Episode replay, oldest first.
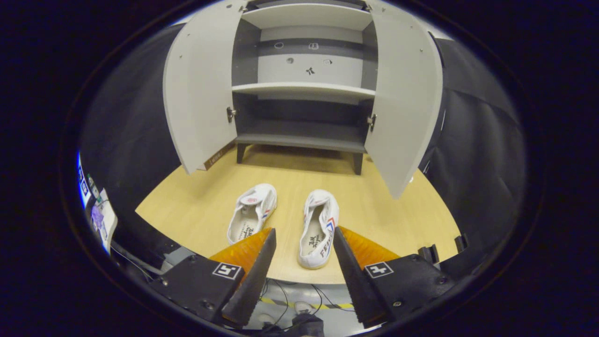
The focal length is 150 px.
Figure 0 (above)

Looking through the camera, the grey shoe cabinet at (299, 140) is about 493 mm away.
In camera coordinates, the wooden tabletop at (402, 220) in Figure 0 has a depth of 344 mm.
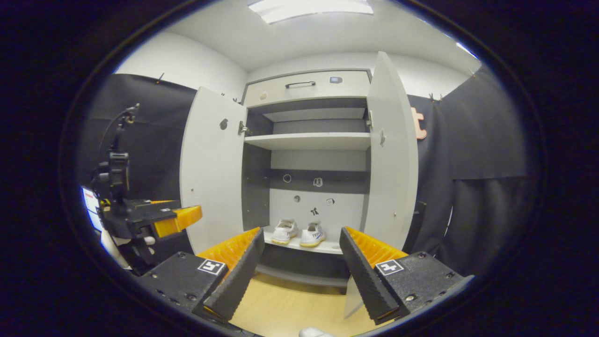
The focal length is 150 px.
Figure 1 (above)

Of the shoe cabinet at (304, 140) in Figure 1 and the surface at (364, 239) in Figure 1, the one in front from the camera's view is the surface at (364, 239) in Figure 1.
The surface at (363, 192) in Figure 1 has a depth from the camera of 679 mm.
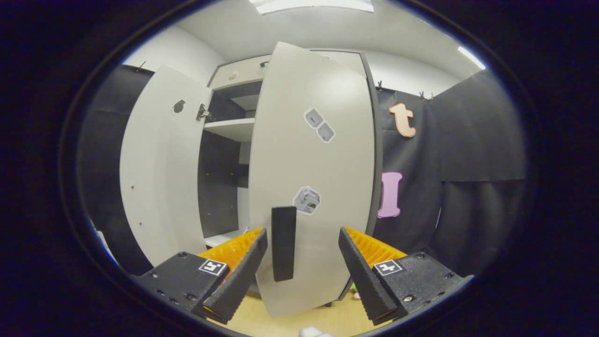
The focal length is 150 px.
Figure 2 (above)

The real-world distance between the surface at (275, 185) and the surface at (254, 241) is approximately 111 mm.
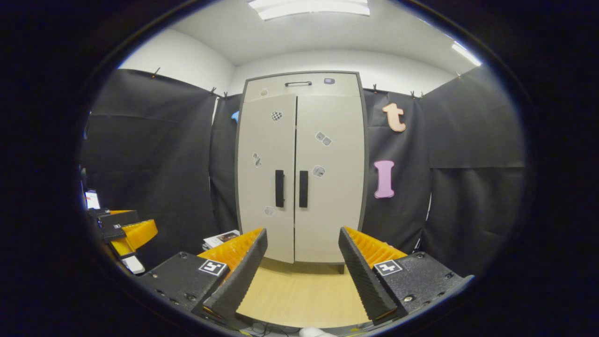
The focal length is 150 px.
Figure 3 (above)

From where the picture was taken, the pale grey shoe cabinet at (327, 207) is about 541 mm away.
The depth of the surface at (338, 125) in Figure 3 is 525 mm.
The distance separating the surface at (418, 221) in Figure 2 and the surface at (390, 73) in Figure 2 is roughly 1341 mm.
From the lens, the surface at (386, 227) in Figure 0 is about 332 mm away.
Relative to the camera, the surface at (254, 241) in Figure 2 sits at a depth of 122 mm.
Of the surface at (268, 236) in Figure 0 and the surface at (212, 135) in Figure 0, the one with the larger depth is the surface at (212, 135) in Figure 0.
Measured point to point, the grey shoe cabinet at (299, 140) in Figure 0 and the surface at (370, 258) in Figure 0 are 456 mm apart.
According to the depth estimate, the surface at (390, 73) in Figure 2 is 831 mm from the camera.
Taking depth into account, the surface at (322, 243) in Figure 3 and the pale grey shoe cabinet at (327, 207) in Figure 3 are 187 mm apart.
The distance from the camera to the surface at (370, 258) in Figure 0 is 82 mm.
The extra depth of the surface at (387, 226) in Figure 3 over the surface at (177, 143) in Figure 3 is 209 mm.
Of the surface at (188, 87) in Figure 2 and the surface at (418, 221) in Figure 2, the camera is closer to the surface at (188, 87) in Figure 2.
